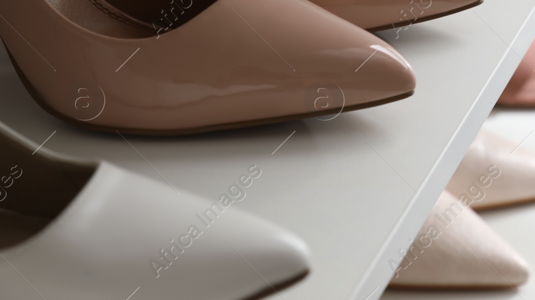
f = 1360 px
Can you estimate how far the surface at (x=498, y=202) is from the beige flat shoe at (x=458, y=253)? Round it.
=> 11 centimetres
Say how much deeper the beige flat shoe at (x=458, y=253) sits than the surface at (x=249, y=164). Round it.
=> 19 centimetres
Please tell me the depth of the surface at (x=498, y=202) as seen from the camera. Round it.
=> 81 centimetres
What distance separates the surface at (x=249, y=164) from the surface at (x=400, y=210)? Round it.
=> 6 centimetres
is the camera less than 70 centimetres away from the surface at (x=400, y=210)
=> yes
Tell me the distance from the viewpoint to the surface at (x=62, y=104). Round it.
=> 52 centimetres
